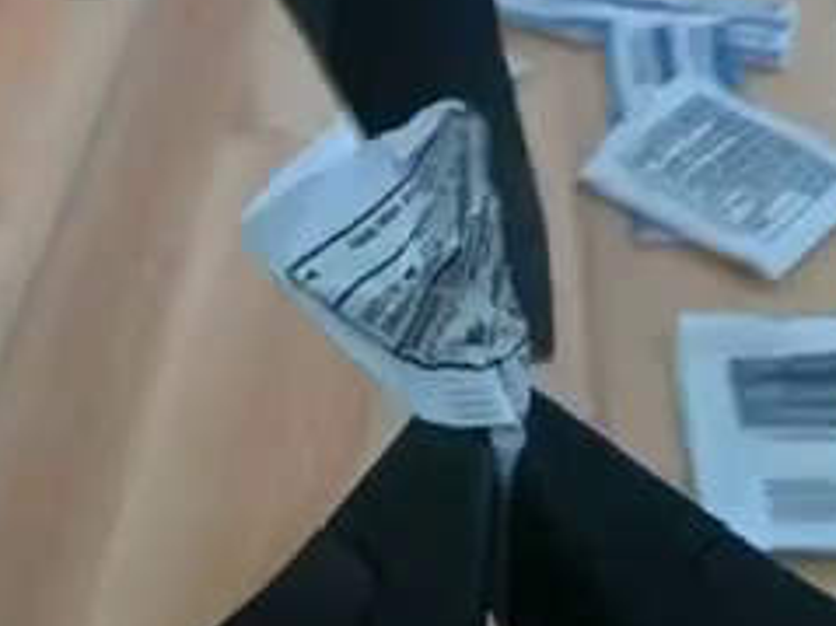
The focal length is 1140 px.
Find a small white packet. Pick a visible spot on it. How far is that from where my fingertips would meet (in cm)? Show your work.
Where the fingertips would meet: at (494, 446), depth ≈ 11.0 cm
Small white packet: at (400, 264), depth ≈ 10.6 cm
Forward = object depth - fingertip depth = 10.6 - 11.0 = -0.4 cm
Right of the fingertips ≈ -0.9 cm
Down from the fingertips ≈ -1.8 cm
Straight-line distance = sqrt(forward^2 + right^2 + down^2) = sqrt((-0.4)^2 + (-0.9)^2 + (-1.8)^2) = 2.1 cm
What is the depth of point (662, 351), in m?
0.234
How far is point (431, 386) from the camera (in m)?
0.104
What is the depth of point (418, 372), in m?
0.104
